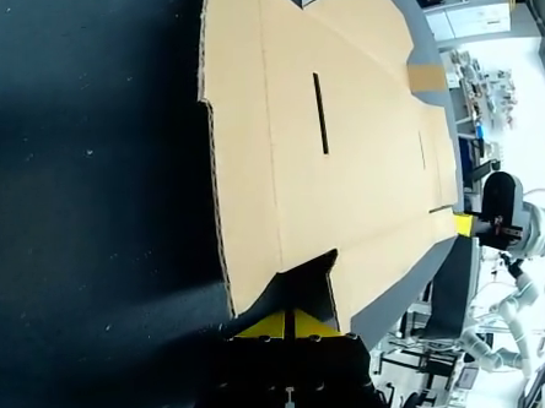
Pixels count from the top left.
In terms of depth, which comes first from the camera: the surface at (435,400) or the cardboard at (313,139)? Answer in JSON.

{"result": "cardboard at (313,139)"}

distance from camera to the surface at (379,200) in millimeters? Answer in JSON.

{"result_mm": 160}

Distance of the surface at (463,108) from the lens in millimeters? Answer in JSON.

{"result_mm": 3150}

